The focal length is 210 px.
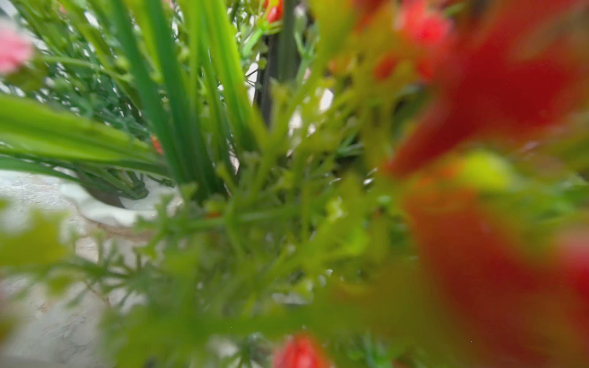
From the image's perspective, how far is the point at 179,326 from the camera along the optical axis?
6.6 cm

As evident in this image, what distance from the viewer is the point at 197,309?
0.230ft

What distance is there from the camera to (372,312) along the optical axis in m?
0.060

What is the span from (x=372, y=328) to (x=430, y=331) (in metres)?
0.015

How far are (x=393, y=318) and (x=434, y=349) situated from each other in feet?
0.038

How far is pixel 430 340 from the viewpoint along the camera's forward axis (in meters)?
0.055

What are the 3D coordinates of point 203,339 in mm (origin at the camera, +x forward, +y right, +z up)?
(66, -27, -45)

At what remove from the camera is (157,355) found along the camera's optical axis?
0.061 meters

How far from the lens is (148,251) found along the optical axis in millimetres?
77

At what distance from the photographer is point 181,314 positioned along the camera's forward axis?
2.66 inches

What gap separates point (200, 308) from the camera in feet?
0.233

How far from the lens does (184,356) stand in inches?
2.63

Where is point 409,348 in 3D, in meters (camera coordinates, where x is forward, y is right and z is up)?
(0.058, 0.034, -0.042)

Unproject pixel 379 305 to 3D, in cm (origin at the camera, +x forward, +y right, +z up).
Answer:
(6.0, 2.6, -3.2)
